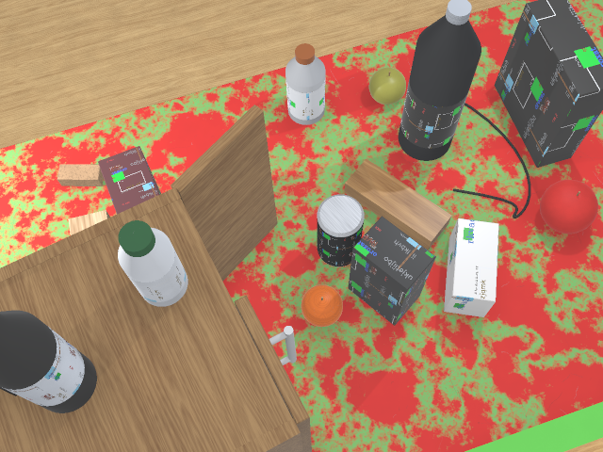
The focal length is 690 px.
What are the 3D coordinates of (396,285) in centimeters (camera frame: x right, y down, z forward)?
(12.2, 7.7, 89.1)

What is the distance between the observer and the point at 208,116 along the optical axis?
1.180 metres

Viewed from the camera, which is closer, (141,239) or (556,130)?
(141,239)

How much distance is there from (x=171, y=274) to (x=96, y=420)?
0.519 feet

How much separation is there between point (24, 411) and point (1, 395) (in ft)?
0.096

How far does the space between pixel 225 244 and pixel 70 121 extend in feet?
4.353

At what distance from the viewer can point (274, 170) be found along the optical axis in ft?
3.717

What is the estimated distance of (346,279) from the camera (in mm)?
1053

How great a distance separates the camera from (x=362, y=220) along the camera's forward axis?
0.961 meters

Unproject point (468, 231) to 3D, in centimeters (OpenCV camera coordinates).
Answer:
(24.1, 0.8, 99.9)

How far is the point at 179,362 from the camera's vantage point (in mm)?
683

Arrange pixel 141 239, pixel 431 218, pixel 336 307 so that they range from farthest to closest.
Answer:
pixel 431 218 > pixel 336 307 > pixel 141 239

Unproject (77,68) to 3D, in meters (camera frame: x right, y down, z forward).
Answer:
(-0.707, -0.498, 2.183)

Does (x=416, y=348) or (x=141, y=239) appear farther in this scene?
(x=416, y=348)

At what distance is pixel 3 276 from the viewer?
2.375 feet

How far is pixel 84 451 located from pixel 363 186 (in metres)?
0.592

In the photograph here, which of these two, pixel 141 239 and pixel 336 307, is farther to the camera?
pixel 336 307

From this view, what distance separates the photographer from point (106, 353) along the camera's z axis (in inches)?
27.09

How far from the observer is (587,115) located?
100.4 cm

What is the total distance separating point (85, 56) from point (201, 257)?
168.5 cm

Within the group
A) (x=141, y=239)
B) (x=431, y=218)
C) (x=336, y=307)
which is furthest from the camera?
(x=431, y=218)

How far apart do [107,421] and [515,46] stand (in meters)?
0.812

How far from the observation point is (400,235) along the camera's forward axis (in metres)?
0.905
